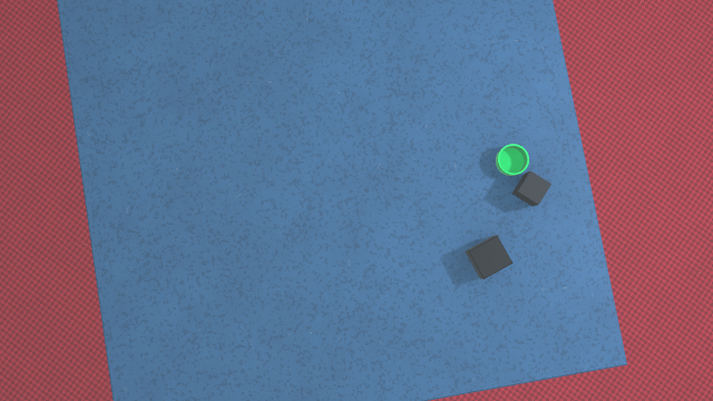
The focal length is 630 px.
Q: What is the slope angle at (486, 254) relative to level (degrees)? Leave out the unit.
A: 0
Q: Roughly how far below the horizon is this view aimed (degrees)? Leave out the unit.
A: 85
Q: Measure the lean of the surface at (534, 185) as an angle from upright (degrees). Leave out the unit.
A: 90
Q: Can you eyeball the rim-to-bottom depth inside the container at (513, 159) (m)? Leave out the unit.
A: 0.015
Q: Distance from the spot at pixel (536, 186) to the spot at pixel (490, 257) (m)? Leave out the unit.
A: 0.107
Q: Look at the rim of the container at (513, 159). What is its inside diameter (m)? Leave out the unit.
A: 0.036
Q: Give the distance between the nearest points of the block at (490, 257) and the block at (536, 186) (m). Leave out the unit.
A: 0.060
